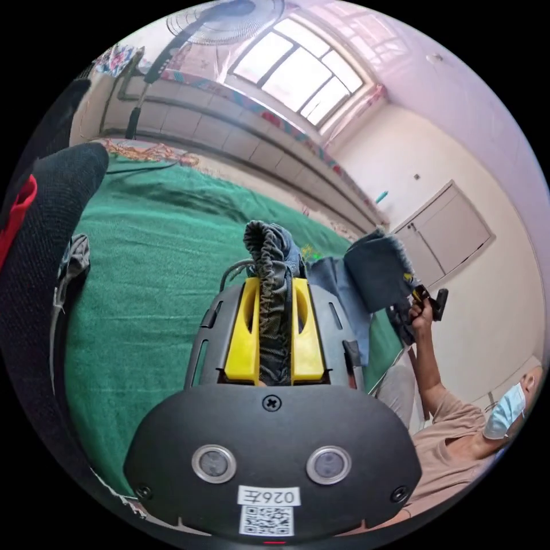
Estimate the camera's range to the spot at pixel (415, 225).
76.4 in
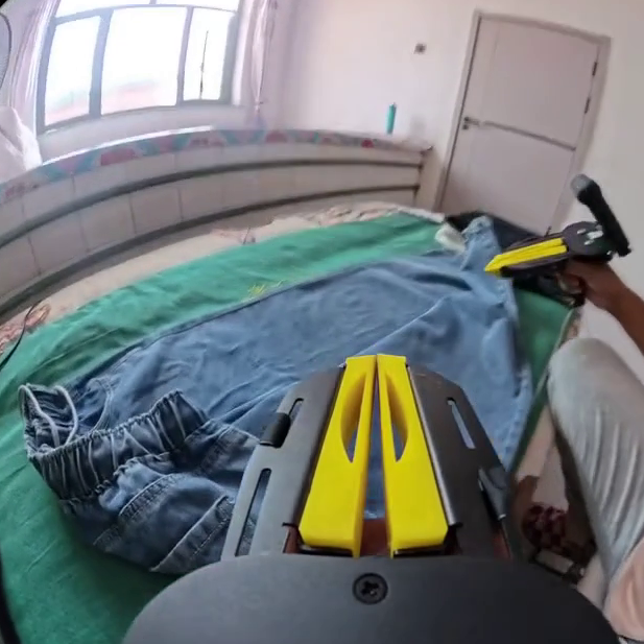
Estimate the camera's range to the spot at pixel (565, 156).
64.5 in
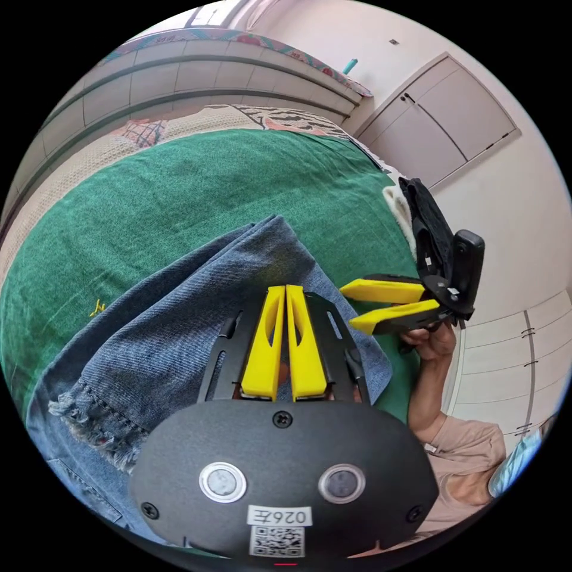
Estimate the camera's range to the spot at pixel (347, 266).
9.9 in
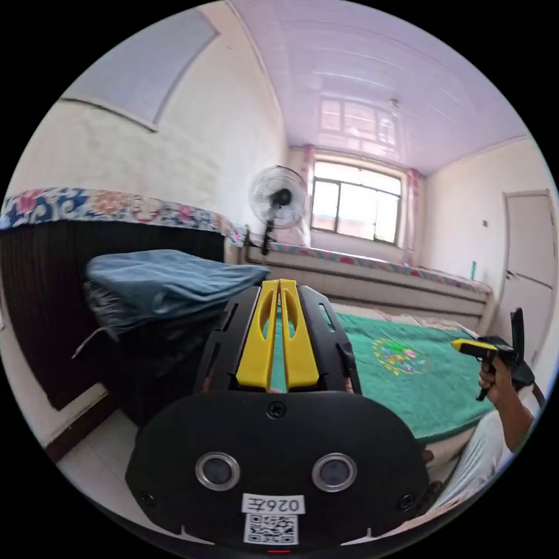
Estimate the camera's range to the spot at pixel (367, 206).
128.9 in
